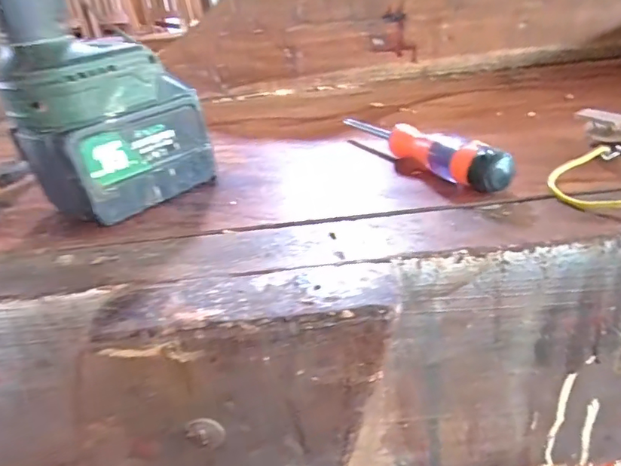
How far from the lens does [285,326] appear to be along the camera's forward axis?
0.233 m

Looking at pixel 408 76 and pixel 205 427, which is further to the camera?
pixel 408 76

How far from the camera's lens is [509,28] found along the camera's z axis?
0.573 m

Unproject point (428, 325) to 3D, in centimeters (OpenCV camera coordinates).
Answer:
(7.1, 5.6, 28.1)

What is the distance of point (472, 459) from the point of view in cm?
34.1

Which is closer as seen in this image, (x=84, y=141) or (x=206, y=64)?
(x=84, y=141)

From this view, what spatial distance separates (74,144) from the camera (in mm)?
321

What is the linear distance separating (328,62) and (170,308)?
0.444 metres

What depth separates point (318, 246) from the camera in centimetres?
28.5

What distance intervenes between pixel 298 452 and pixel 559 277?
0.582ft

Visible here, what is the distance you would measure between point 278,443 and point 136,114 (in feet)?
0.759

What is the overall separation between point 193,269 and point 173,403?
0.073 meters

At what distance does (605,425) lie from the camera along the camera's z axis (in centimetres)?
31.3

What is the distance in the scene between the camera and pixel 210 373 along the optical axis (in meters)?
0.248

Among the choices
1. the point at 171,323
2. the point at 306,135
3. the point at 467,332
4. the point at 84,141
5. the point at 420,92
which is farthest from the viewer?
the point at 420,92

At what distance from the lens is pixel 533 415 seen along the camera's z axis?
314mm

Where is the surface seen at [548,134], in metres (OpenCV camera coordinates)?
(0.204, -0.084, 0.390)

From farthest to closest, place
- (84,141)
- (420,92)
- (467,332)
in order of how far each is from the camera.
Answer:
(420,92)
(84,141)
(467,332)

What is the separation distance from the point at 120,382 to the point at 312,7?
482mm

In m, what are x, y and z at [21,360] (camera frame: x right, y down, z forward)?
(-0.172, 0.078, 0.317)

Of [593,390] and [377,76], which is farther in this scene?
[377,76]

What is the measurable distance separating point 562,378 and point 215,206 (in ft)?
0.872

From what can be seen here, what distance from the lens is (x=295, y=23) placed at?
0.590 m
